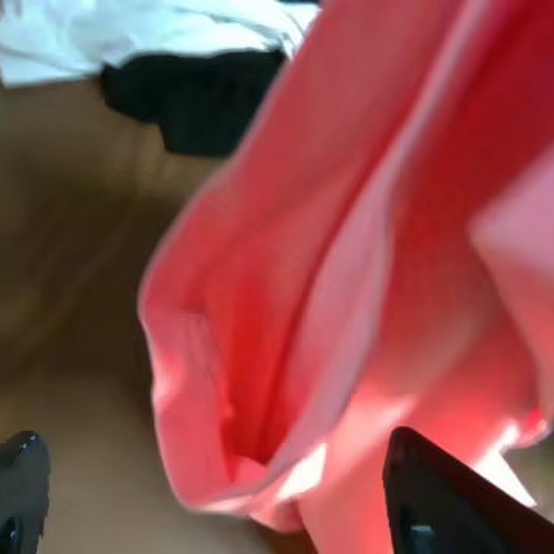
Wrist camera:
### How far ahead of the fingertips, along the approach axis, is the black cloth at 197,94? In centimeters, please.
Roughly 39.4 cm ahead of the tips.

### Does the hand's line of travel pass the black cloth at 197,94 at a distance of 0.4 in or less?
nope

